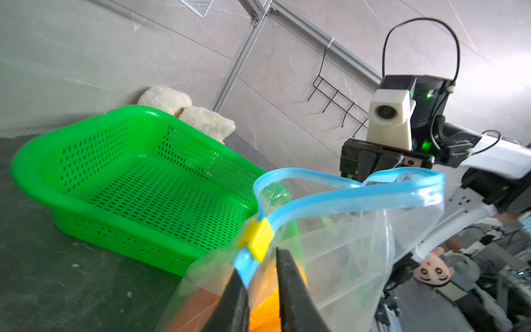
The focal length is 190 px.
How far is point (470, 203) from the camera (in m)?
0.39
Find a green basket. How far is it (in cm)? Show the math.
Position in the image: (144, 188)
Endpoints: (111, 250), (162, 111)
Apparent size = √((162 - 111)² + (250 - 111)²) = 148 px
True size ≈ 24.4 cm
Distance = focal length · true size / apparent size = 190 · 24.4 / 148 = 31.3 cm
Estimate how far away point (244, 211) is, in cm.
45.1
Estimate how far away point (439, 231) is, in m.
0.41
